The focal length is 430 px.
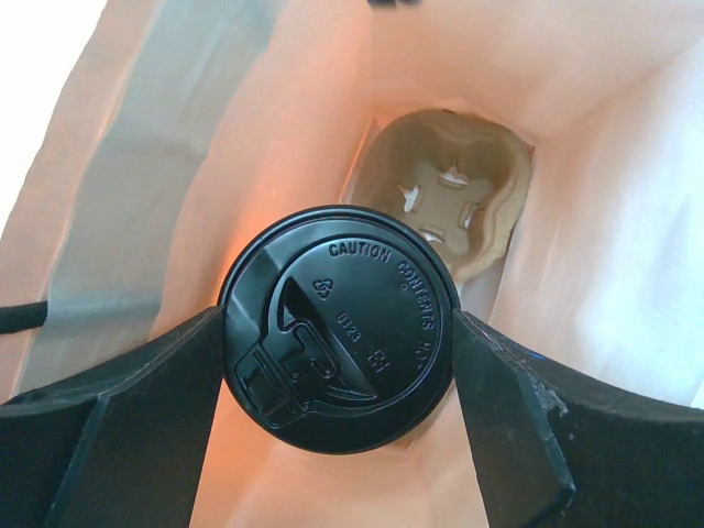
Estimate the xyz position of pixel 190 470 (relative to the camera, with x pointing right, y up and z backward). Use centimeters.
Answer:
(-4.0, -5.3, -11.2)

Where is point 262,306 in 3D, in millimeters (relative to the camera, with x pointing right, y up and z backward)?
(-26, -12, -138)

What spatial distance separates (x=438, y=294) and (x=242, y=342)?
0.065 meters

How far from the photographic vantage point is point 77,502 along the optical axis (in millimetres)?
67

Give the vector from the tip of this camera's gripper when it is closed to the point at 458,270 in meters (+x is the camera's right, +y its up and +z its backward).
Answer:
(0.069, 0.017, -0.105)

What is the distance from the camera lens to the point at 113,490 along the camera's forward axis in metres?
0.075

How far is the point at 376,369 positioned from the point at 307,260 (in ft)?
0.138

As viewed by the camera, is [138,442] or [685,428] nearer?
[685,428]

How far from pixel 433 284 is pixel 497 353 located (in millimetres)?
41

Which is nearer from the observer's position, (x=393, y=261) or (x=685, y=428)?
(x=685, y=428)

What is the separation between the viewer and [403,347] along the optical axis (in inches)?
5.55

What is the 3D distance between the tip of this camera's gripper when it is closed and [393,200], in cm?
13.4

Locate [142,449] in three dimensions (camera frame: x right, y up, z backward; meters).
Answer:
(-0.040, -0.036, -0.085)

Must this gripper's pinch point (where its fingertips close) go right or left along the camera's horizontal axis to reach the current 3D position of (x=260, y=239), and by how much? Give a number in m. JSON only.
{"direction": "left", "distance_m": 0.025}

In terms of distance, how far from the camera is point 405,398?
0.141 metres

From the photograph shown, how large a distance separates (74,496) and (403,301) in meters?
0.100

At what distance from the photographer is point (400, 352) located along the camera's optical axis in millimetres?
141

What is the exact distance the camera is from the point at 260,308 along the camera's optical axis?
0.138 metres

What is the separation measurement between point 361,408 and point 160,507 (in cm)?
6.6

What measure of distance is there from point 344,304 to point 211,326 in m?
0.042

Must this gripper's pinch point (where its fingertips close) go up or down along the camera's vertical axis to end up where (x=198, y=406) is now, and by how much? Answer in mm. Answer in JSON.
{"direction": "down", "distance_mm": 20}

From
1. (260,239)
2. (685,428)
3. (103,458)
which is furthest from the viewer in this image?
(260,239)

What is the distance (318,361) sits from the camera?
0.140m

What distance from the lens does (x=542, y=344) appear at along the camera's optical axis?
21.1cm

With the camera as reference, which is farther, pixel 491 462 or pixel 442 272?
pixel 442 272

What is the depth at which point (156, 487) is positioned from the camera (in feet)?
0.303

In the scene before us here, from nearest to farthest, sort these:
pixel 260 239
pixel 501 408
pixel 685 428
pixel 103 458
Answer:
pixel 685 428 → pixel 103 458 → pixel 501 408 → pixel 260 239
